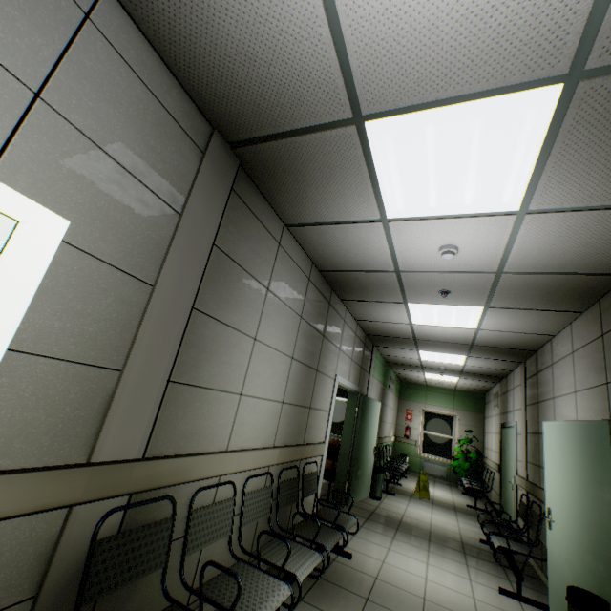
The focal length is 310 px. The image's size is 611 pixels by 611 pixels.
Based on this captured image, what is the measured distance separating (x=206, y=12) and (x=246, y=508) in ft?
10.9

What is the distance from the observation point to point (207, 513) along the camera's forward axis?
2.18m

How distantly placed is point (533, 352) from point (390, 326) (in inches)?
98.1

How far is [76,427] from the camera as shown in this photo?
143 centimetres

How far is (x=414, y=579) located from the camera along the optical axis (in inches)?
139

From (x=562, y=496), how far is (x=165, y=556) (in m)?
3.98

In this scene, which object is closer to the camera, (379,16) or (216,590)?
(379,16)

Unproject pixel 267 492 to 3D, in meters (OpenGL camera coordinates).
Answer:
(-0.36, -1.80, -2.94)

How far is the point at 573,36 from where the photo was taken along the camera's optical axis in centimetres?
126

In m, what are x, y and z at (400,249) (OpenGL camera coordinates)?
(0.96, 0.56, -3.07)

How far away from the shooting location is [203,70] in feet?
5.63

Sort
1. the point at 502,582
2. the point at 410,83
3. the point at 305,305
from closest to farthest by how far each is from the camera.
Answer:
the point at 410,83
the point at 305,305
the point at 502,582

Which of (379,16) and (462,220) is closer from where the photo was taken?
(379,16)

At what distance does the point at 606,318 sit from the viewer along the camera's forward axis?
121 inches

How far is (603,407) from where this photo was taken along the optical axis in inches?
119

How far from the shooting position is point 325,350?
4.37m

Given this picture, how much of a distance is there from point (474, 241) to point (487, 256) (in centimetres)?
30

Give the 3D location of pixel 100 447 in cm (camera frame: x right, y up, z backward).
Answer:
(-101, -70, -151)

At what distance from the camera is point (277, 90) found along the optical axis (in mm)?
1740

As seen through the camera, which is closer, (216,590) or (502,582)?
(216,590)

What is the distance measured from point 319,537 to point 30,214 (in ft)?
11.2

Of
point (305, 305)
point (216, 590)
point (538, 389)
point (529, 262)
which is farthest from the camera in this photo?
point (538, 389)

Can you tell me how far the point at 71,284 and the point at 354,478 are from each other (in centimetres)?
607
